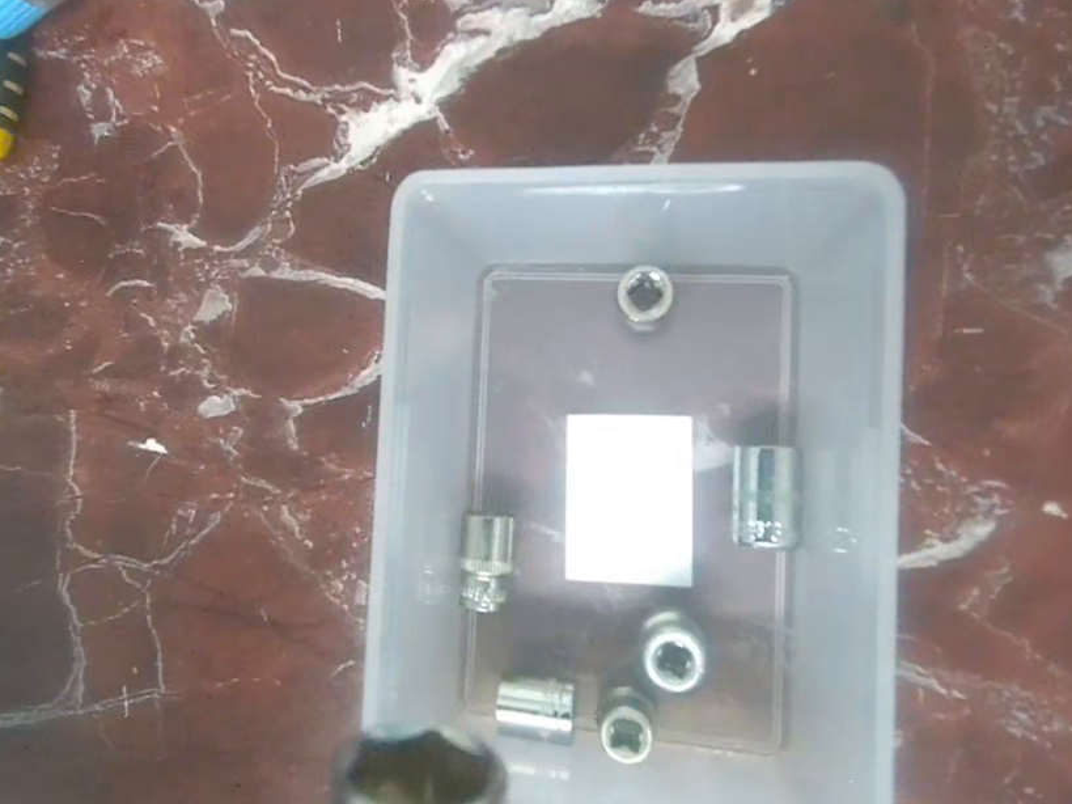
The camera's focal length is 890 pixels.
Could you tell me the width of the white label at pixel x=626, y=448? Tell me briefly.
Roughly 1.4 inches.
